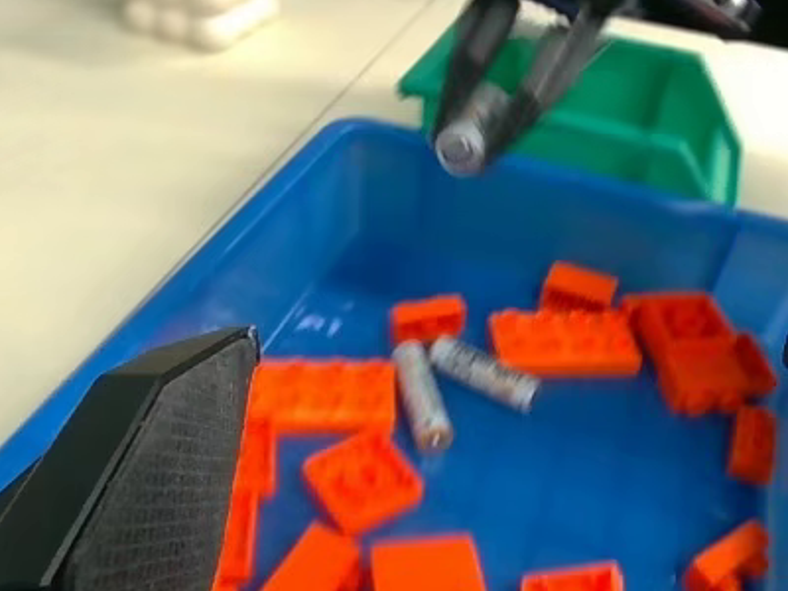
The adjacent orange toy brick @ (363, 479) — how wide is it in reality?
Approx. 0.032 meters
Is the battery @ (456, 359) farther from the camera than the adjacent orange toy brick @ (363, 479), or is it the other way around?
The battery
Q: distance between the battery @ (456, 359) and the adjacent orange toy brick @ (363, 479)?
Approx. 0.067 meters
